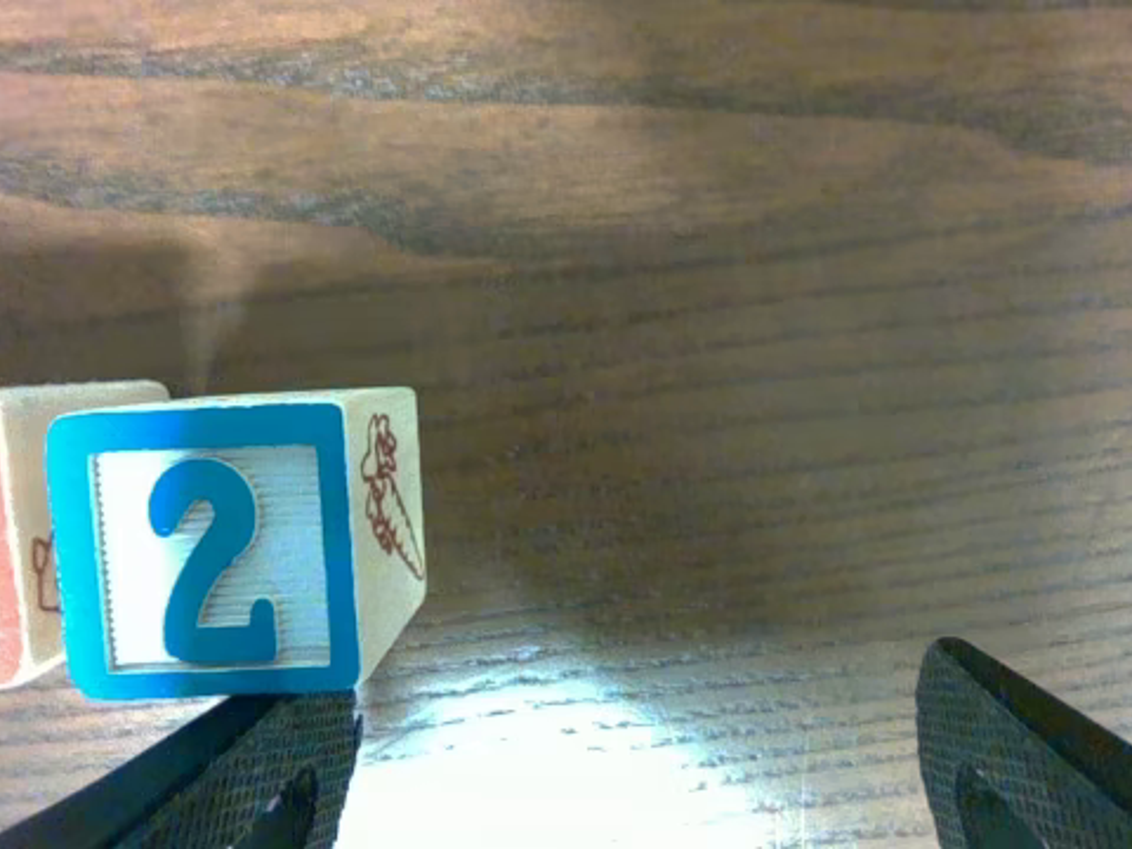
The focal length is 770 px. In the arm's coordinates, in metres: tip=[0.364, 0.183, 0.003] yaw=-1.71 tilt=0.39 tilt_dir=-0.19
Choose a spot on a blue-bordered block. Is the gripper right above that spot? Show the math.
Blue-bordered block: pixel (237, 503)
Where the gripper would land: (622, 663)
Offset right in the picture: about -0.038 m
Offset up in the picture: about 0.027 m
Picture right, in the arm's axes = (cos(yaw), sin(yaw)) = (cos(-1.71), sin(-1.71)) = (-0.139, -0.990)
Picture up, in the arm's axes = (-sin(yaw), cos(yaw)) = (0.990, -0.139)
Move = offset right * picture right + offset up * picture up = -0.038 * (-0.139, -0.990) + 0.027 * (0.990, -0.139) = (0.032, 0.034) m
New position = tip + move = (0.364, 0.183) + (0.032, 0.034) = (0.396, 0.217) m
Length of the move = sqrt(0.032^2 + 0.034^2) = 0.047 m
Lined up (within 0.02 m)? 0.047 >= 0.02, so no
